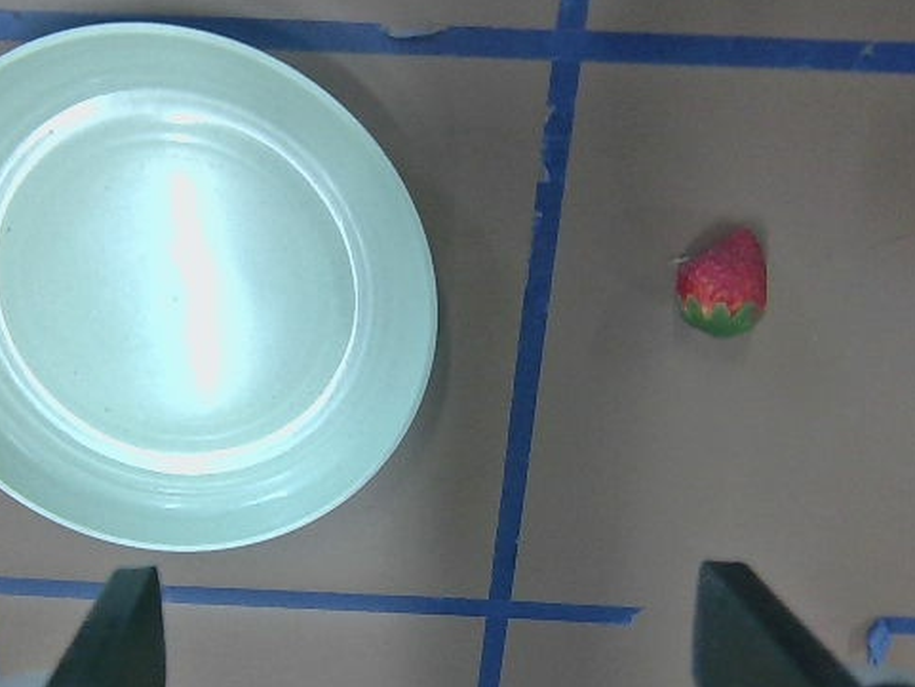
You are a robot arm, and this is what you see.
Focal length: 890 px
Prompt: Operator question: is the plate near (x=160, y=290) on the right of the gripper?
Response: nope

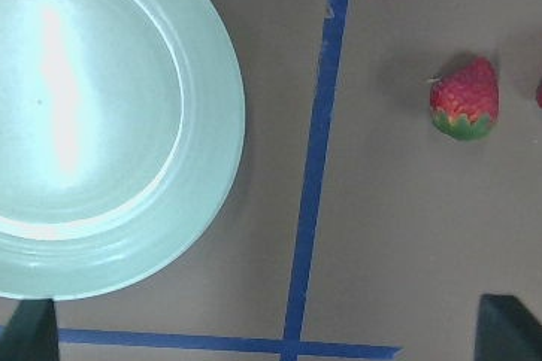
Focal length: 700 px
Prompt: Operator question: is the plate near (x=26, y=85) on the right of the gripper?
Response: nope

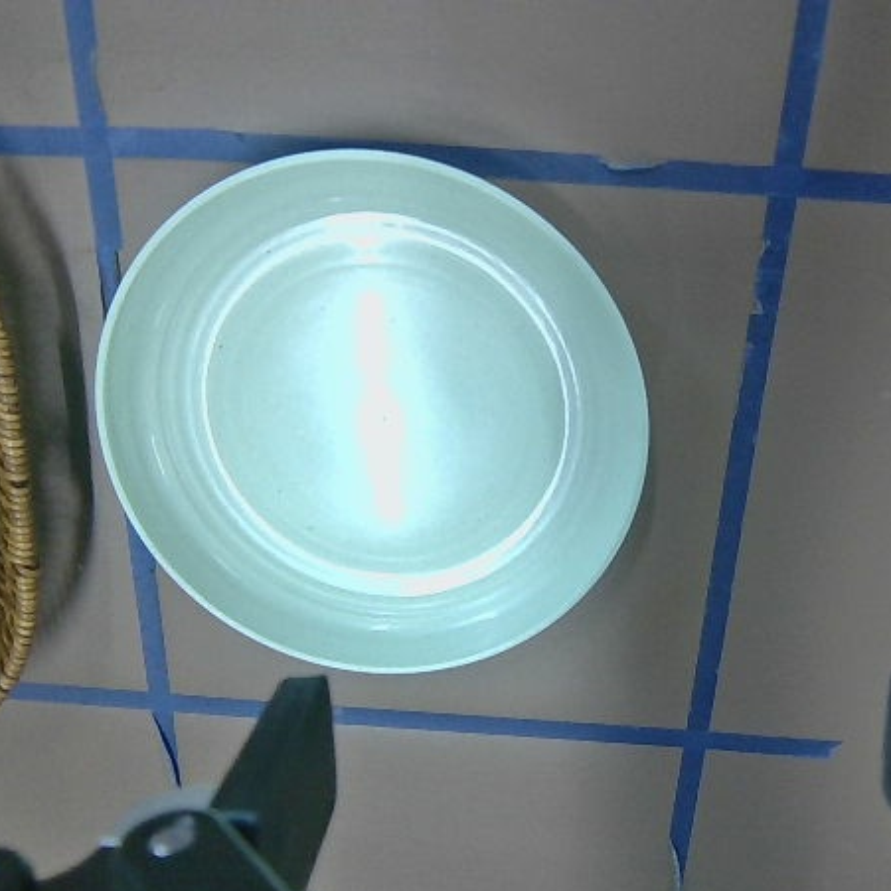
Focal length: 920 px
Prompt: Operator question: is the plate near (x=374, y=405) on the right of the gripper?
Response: nope

